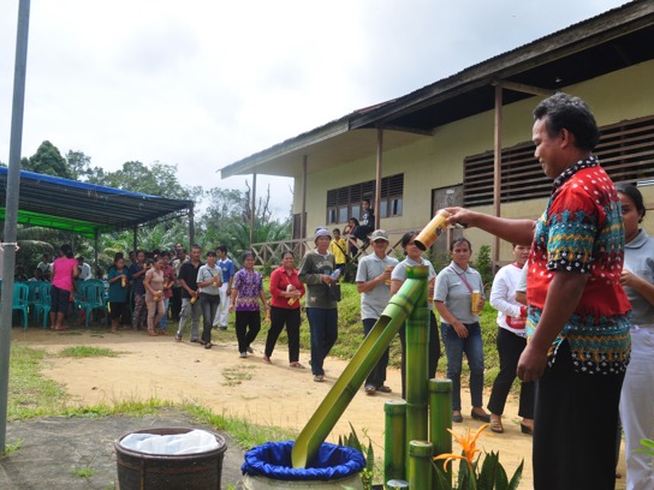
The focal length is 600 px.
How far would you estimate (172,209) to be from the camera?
16037 mm

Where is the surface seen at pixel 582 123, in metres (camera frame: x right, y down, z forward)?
(0.88, -0.42, 2.09)

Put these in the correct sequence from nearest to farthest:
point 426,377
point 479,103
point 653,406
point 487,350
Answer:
point 426,377 → point 653,406 → point 487,350 → point 479,103

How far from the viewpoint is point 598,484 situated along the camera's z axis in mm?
1968

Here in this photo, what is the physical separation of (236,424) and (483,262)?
8.24 m

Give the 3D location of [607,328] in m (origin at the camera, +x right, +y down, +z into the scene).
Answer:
(0.92, 0.27, 1.99)

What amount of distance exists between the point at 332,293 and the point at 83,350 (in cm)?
435

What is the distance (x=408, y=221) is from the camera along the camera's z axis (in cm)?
1613

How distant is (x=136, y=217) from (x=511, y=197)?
11.3m

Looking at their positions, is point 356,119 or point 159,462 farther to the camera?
point 356,119

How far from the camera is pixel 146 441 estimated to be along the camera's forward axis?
2606 millimetres

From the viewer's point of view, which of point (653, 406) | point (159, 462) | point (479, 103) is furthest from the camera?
point (479, 103)

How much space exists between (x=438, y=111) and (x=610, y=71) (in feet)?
12.4

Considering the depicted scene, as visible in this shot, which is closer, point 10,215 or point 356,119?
point 10,215

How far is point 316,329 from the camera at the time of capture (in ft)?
25.3

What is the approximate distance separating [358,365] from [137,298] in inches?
481

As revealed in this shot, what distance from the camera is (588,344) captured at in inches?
78.1

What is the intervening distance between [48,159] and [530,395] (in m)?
29.5

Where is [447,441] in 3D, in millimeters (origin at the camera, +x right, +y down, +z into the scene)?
(396, 645, 1985)

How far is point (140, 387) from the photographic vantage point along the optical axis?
6.78m

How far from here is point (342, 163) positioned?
19.2 meters

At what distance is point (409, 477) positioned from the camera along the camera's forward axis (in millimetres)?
1946
